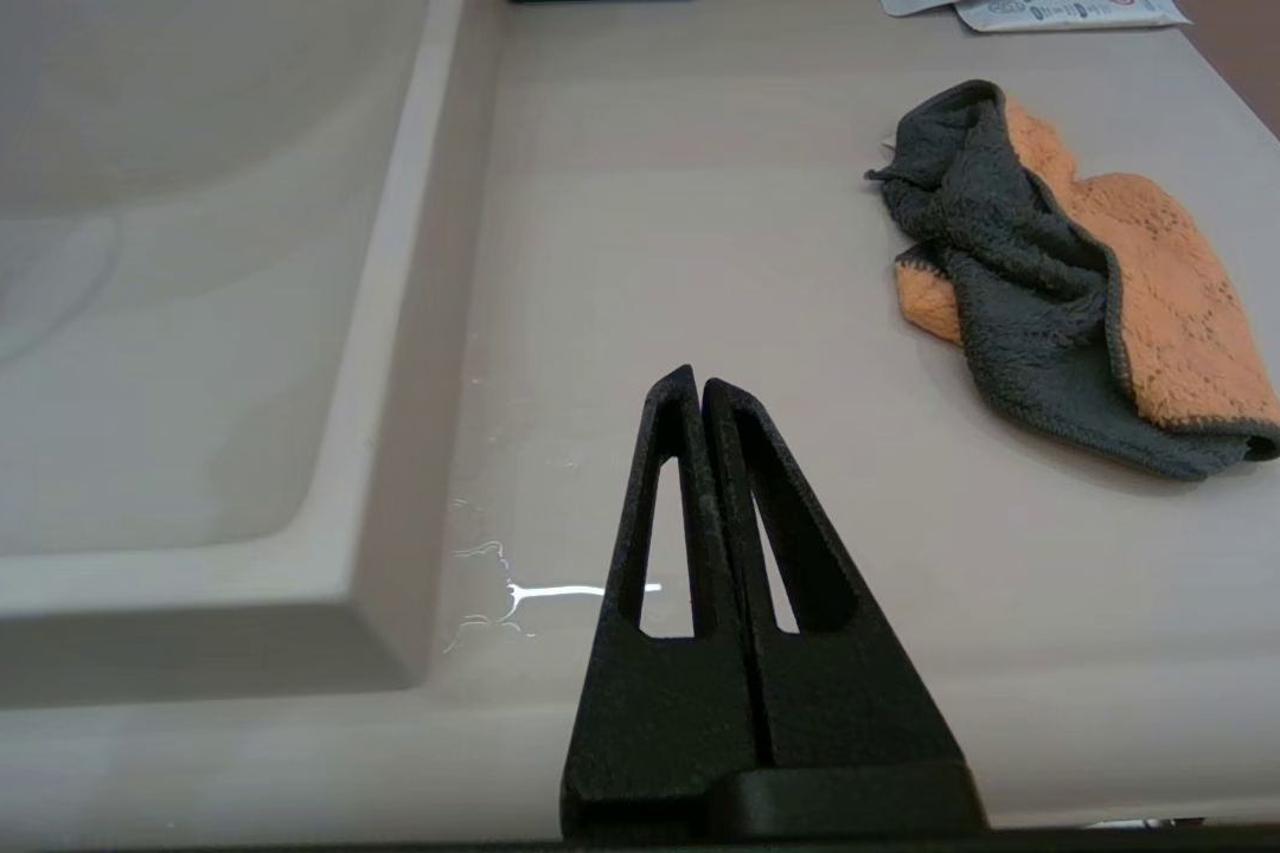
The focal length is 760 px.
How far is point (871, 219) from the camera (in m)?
0.32
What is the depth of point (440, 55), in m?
0.29
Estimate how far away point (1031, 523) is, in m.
0.25
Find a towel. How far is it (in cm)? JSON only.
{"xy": [1061, 274], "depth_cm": 27.1}
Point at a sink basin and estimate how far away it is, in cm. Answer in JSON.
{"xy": [166, 161], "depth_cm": 38.9}
